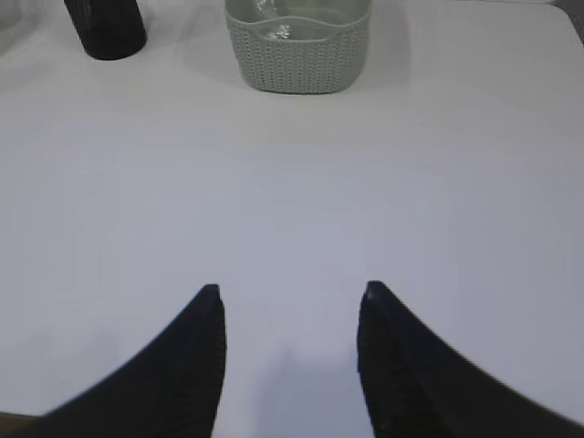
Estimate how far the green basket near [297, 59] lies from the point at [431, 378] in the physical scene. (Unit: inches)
16.7 inches.
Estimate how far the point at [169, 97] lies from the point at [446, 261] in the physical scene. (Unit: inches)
13.5 inches.
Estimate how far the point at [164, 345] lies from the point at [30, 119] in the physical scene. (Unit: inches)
19.4 inches.
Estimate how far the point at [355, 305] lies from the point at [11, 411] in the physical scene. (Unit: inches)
10.0 inches.
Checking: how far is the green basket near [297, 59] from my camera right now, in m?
0.462 metres.
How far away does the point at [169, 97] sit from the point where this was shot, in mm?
509 millimetres.
